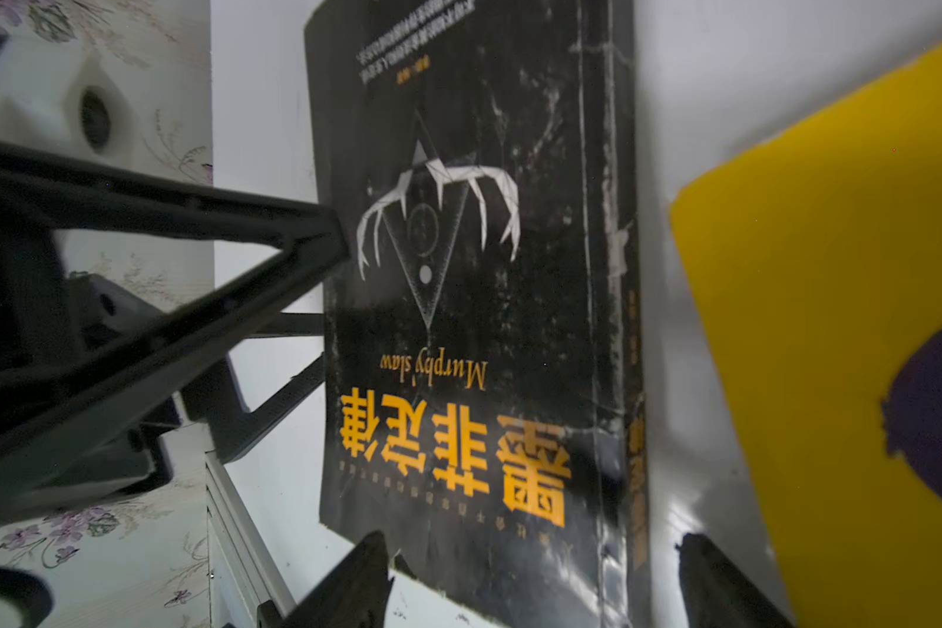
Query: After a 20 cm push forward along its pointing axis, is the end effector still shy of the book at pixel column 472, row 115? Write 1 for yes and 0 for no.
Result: 0
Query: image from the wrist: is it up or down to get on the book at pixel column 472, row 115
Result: up
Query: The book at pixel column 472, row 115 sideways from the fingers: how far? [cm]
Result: left 1.8 cm
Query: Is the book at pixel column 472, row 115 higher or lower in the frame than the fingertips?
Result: higher
